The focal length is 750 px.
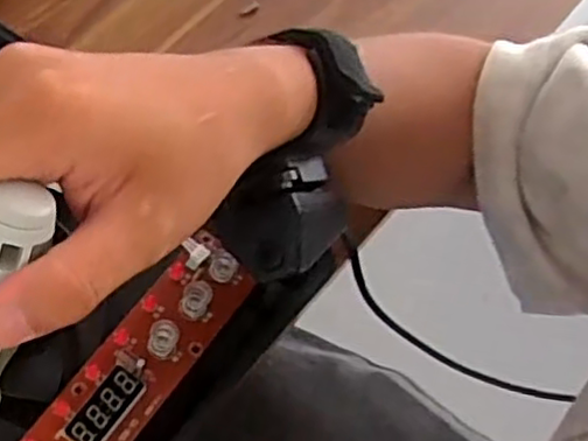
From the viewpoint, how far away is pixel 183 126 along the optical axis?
0.23 meters

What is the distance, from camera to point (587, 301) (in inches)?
16.69

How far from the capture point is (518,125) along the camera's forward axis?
1.255ft

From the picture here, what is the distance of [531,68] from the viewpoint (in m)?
0.39

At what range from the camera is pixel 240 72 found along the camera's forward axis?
0.26m

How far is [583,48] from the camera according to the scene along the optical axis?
402mm

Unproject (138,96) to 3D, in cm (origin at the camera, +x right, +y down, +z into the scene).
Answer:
(-4.5, -3.5, 21.4)

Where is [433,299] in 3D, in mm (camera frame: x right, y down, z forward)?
(106, 68, 679)

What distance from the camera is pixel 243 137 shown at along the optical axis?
0.816 ft

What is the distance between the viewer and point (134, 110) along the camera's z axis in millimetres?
210

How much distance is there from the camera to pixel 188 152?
0.740ft

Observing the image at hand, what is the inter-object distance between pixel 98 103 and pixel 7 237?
0.146ft

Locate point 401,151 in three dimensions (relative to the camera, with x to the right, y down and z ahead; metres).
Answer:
(0.045, -0.031, 0.387)
